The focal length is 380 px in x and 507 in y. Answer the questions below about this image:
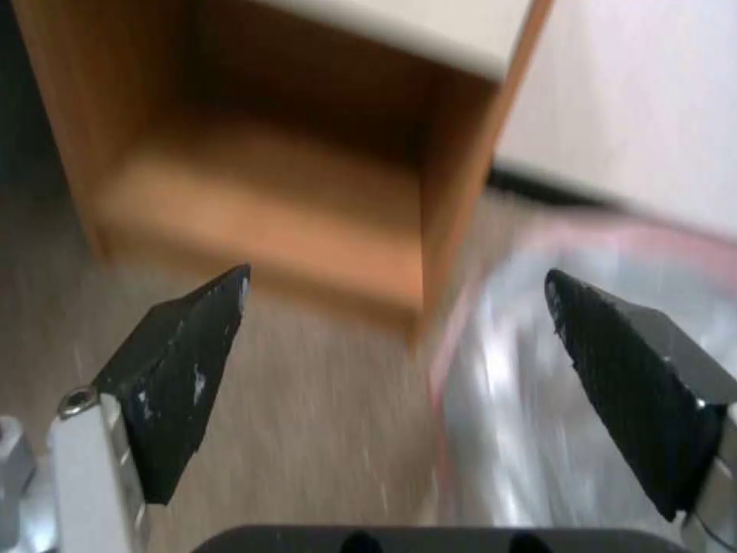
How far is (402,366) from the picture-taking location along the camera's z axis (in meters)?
0.468

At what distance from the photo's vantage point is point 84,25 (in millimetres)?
337

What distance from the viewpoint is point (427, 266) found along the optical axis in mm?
447

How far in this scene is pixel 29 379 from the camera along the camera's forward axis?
0.373 meters

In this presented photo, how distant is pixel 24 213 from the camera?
17.79 inches

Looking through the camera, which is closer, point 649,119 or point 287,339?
point 287,339

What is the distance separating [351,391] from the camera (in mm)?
438

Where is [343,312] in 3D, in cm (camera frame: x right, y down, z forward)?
(-2.9, 3.2, 45.8)

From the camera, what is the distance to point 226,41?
55.6 centimetres

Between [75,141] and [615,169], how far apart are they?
0.758 m

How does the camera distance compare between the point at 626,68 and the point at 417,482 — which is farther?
the point at 626,68

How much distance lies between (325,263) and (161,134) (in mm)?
254

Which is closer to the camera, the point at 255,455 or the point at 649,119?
the point at 255,455

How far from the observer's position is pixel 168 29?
46.6 centimetres

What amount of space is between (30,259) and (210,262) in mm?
211

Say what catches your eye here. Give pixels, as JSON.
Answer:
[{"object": "bag", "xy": [523, 399]}]

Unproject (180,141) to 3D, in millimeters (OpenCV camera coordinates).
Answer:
(-250, -135, 505)

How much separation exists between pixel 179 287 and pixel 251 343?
0.099 metres
